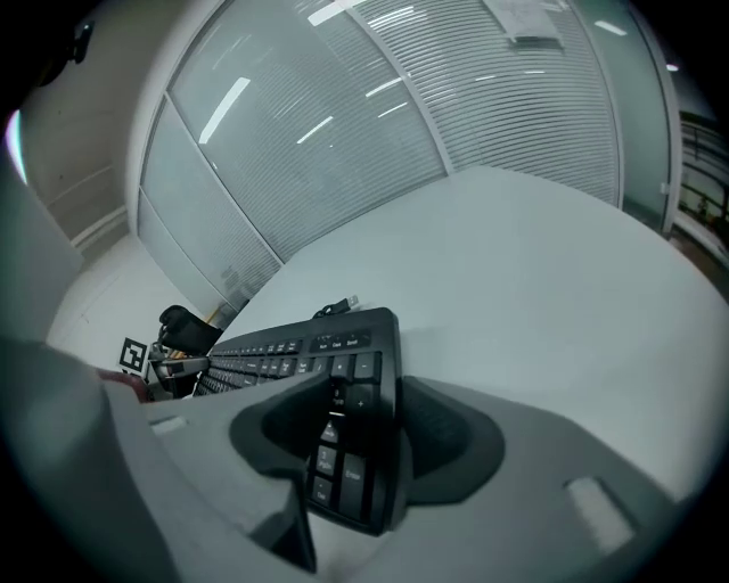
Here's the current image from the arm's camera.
**Determine the distance from the point at (512, 267) to the point at (378, 383).
A. 7in
B. 11in**
A.

**Please determine how far apart the point at (278, 164) and the point at (465, 344) are.
A. 39in
B. 20in
C. 77in
D. 10in**
A.

**What's the distance from my viewpoint to the point at (498, 345)? (Unit: inches) Round it.**
4in

**How far from the camera would you say the point at (512, 267) is?
A. 6in
B. 10in
C. 2in
D. 3in**
A.

